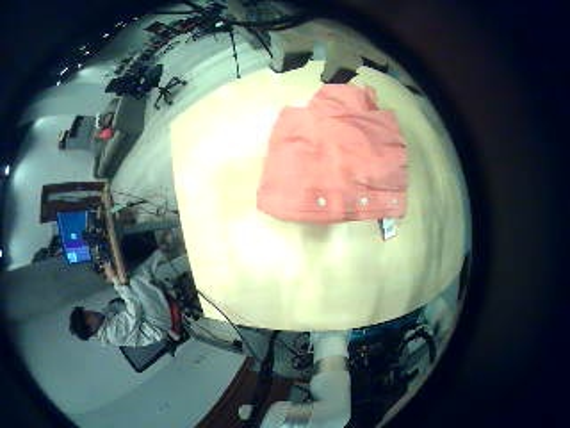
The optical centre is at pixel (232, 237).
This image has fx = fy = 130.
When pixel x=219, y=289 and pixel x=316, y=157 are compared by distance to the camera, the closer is pixel x=316, y=157.
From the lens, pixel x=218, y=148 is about 12.7 inches away.
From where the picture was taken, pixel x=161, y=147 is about 60.2 inches away.
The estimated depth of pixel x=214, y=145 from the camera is 12.8 inches.
